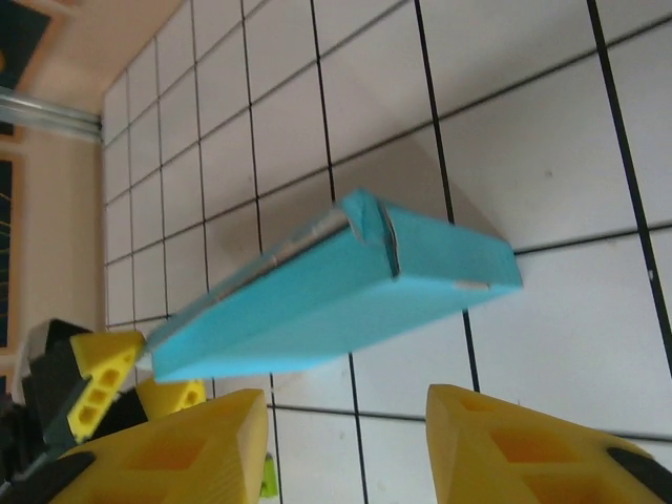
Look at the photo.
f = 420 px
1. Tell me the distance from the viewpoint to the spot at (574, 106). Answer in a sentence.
The range from the camera to the spot at (574, 106) is 0.227m.
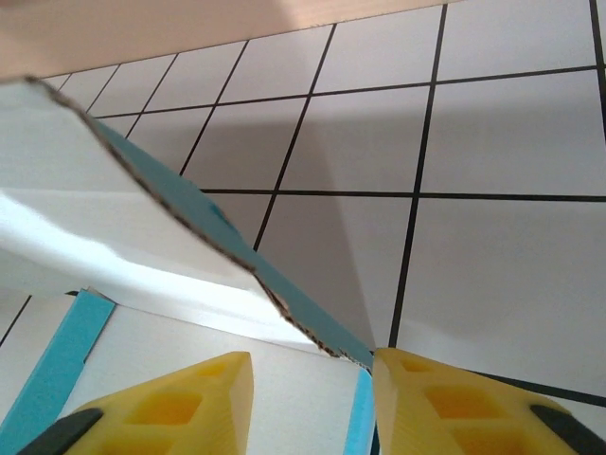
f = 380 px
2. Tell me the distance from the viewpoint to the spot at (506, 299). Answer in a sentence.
The range from the camera to the spot at (506, 299) is 0.183m.
